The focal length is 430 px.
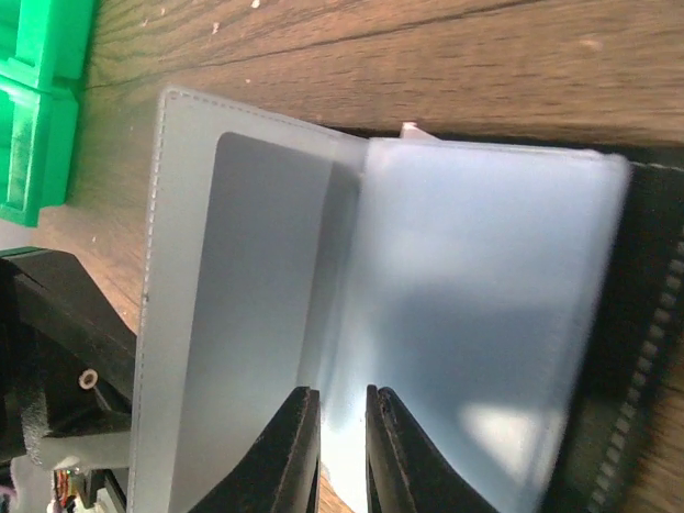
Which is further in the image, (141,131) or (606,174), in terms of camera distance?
(141,131)

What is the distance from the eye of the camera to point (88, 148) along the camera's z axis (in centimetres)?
34.5

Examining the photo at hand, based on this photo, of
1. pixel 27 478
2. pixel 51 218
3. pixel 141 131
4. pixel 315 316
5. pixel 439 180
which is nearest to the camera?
pixel 439 180

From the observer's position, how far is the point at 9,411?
13.7 cm

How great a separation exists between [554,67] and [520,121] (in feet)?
0.04

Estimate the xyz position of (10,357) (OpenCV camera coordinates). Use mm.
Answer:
(-100, 30, 126)

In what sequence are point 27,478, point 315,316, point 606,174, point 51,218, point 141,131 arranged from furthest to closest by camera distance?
point 27,478 → point 51,218 → point 141,131 → point 315,316 → point 606,174

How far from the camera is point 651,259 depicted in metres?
0.07

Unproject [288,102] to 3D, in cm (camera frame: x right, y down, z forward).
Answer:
(-1.9, -5.6, 15.5)

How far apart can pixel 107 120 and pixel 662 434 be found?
1.157 ft

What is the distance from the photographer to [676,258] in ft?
0.23

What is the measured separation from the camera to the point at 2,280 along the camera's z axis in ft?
0.39

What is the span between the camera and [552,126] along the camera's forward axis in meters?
0.09

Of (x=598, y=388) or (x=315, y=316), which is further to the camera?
(x=315, y=316)

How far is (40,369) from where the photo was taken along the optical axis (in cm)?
12.2

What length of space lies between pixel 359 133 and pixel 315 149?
0.083ft

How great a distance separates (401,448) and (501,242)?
0.04 metres

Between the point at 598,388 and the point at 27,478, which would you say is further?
the point at 27,478

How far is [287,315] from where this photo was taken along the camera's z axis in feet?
0.37

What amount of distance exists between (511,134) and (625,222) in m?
0.03

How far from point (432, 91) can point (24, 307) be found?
12.5 centimetres

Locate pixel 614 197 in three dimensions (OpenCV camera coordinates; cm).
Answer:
(4.6, -1.0, 7.3)

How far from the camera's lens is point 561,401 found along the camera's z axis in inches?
3.15
